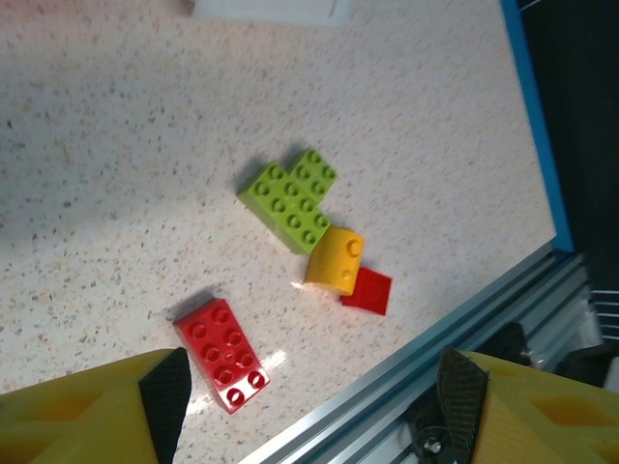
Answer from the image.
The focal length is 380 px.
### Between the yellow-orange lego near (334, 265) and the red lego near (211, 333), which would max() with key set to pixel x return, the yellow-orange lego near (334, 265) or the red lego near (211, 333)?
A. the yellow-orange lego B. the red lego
A. the yellow-orange lego

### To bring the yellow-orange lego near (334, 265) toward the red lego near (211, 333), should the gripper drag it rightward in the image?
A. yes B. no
B. no

